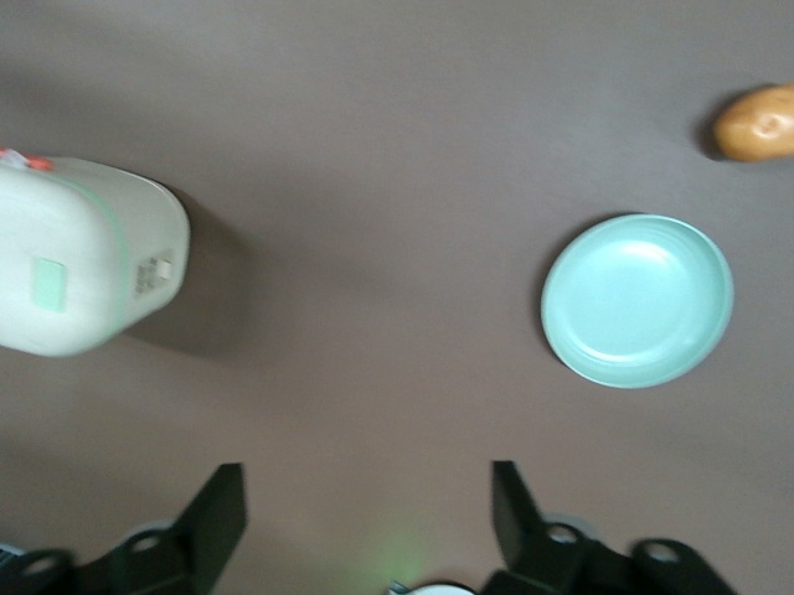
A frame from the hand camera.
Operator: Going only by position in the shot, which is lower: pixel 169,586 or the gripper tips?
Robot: Pixel 169,586.
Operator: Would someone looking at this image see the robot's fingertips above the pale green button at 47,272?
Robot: No.
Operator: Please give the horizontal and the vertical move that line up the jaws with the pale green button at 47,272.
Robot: 29 cm to the left; 4 cm up.
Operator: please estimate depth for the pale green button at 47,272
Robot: 40 cm.
